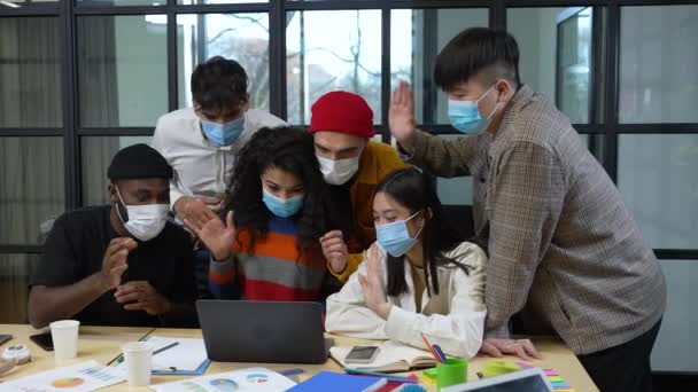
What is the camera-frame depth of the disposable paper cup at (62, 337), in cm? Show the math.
Edges: (64, 319), (64, 360)
Real span across the line of sight ≈ 11.3 cm
Span in pixels = 360 - 319 = 41 px
Focal length ≈ 650 px
Distance from the camera = focal length * real span / span in pixels = 650 * 11.3 / 41 = 179.1 cm
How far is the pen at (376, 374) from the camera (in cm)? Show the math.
Edges: (343, 369), (417, 381)
Real span across the line of sight ≈ 18.8 cm
Span in pixels = sqrt((417 - 343)^2 + (381 - 369)^2) = 75 px
Distance from the camera = focal length * real span / span in pixels = 650 * 18.8 / 75 = 162.9 cm
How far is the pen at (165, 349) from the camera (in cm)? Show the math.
Edges: (152, 353), (179, 342)
Real span across the line of sight ≈ 8.5 cm
Span in pixels = sqrt((179 - 152)^2 + (353 - 342)^2) = 29 px
Distance from the camera = focal length * real span / span in pixels = 650 * 8.5 / 29 = 190.5 cm
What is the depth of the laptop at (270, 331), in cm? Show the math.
Edges: (200, 328), (324, 330)
Real span across the line of sight ≈ 33.0 cm
Span in pixels = sqrt((324 - 200)^2 + (330 - 328)^2) = 124 px
Distance from the camera = focal length * real span / span in pixels = 650 * 33.0 / 124 = 173.0 cm
